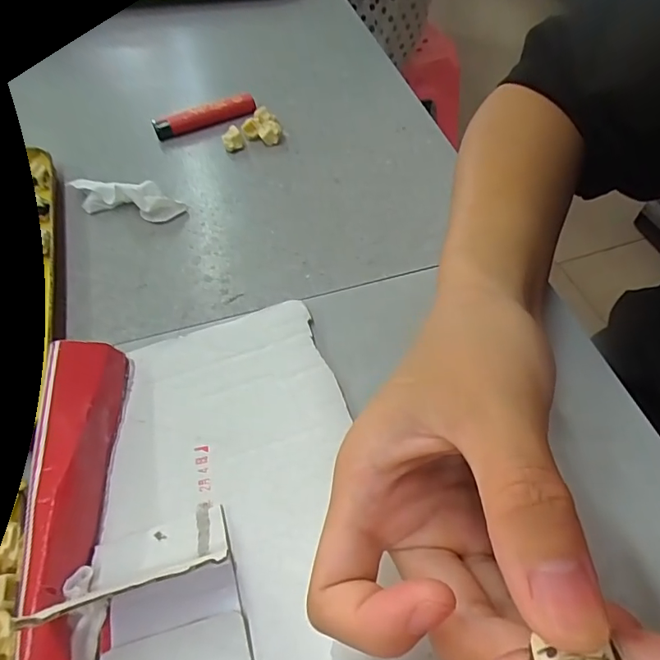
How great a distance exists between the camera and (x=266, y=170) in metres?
0.337

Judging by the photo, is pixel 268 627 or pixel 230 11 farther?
pixel 230 11

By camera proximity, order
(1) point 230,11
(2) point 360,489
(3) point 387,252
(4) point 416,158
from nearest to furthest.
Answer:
(2) point 360,489 → (3) point 387,252 → (4) point 416,158 → (1) point 230,11

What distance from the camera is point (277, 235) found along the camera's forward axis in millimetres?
297

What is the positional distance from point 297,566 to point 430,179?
24.9 cm

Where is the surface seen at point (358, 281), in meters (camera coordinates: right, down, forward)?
(0.016, -0.028, 0.273)

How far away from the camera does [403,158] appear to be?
1.108 ft

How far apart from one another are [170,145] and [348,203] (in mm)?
152

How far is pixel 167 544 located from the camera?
190mm

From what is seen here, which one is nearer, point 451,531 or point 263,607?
point 451,531

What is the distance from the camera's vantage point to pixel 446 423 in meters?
0.131

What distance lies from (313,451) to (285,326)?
69 millimetres

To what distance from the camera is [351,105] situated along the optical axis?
36.8 cm

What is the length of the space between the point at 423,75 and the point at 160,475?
40.76 inches

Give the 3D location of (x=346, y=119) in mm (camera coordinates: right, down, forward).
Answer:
(12, -159, 360)

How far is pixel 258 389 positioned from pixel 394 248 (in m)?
0.119

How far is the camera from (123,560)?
187 mm

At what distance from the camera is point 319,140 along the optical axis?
1.146 ft

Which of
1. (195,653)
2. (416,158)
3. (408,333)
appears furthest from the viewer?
(416,158)

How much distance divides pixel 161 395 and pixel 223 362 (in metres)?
0.034

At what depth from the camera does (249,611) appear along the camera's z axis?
178 mm

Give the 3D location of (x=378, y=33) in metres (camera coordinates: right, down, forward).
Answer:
(0.085, -0.517, 0.831)

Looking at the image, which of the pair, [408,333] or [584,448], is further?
[408,333]
